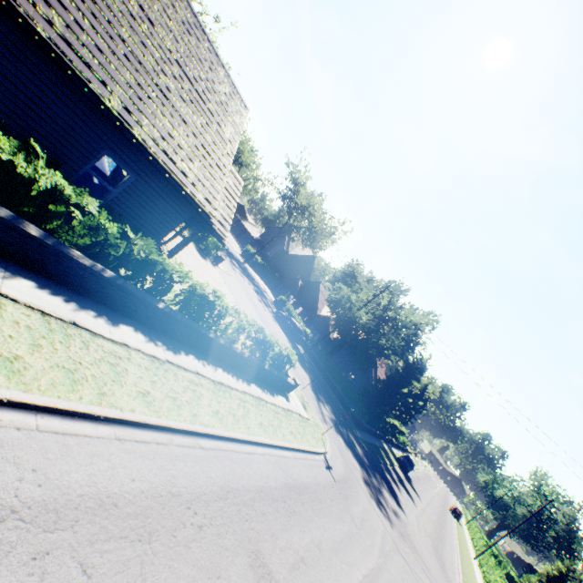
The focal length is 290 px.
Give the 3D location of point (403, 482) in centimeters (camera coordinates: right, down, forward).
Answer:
(1168, 1998, 3052)

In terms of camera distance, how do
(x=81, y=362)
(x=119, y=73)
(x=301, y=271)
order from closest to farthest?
(x=81, y=362), (x=119, y=73), (x=301, y=271)

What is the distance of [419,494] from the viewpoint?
34.9 m

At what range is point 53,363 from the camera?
519cm

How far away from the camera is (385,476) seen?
963 inches

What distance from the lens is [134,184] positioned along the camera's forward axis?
911 cm

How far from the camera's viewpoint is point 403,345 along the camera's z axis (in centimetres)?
3397

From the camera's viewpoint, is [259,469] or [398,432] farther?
[398,432]

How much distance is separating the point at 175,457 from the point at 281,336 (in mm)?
21896

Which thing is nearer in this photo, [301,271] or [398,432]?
[398,432]

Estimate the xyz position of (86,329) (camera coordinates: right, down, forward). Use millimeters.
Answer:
(-4560, 843, 6500)

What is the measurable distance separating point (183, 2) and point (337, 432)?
942 inches

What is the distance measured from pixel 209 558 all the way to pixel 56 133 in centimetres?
1029

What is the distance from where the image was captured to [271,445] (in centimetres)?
1045

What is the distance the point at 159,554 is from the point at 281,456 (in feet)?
21.5

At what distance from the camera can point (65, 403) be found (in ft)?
16.0

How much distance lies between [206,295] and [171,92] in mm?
6750

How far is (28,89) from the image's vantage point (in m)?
6.85

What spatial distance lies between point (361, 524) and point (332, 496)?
87.0 inches

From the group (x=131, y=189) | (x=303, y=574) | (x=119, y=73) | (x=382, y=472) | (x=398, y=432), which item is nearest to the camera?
(x=303, y=574)

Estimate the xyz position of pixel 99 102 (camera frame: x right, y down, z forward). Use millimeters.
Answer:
(-4898, -4828, 7445)

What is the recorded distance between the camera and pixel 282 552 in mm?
7094

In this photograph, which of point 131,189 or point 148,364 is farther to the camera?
point 131,189
